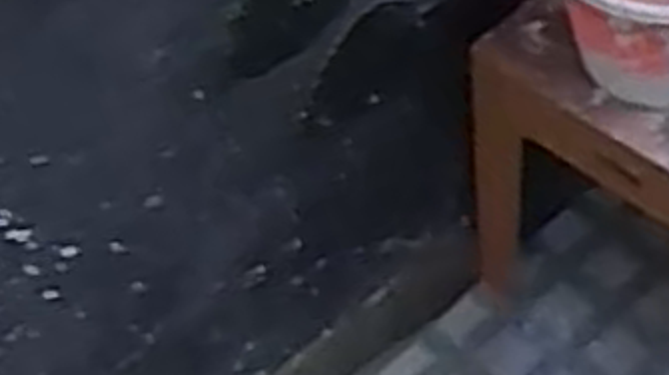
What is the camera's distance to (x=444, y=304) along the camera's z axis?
1875 mm

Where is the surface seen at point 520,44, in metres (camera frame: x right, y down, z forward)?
(0.208, -0.160, 1.576)

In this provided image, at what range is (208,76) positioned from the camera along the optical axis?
1.35 metres

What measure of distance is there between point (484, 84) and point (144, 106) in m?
0.48

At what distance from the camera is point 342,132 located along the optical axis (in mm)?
1557

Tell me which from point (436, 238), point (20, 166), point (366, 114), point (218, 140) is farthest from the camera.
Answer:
point (436, 238)

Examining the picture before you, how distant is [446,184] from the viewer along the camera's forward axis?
1.78 meters

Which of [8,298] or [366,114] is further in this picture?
[366,114]

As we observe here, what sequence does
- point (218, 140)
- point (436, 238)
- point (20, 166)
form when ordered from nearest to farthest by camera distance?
point (20, 166) < point (218, 140) < point (436, 238)

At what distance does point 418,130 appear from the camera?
65.89 inches

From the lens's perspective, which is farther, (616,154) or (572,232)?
(572,232)

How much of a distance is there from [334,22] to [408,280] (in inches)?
18.45

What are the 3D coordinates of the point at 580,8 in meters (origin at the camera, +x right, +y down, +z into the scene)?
(0.239, -0.175, 1.367)

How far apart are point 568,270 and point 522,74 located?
420mm

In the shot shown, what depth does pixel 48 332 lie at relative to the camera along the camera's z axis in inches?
54.37

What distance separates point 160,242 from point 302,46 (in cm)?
23.9

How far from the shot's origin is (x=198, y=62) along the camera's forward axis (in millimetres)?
1333

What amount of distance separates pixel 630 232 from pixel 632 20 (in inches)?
23.41

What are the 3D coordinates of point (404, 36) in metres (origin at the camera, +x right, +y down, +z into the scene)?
(0.076, -0.164, 1.536)

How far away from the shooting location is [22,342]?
4.488ft

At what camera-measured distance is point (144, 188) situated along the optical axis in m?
1.37

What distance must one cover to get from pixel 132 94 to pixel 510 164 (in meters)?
0.60

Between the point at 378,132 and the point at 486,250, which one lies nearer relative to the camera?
the point at 378,132
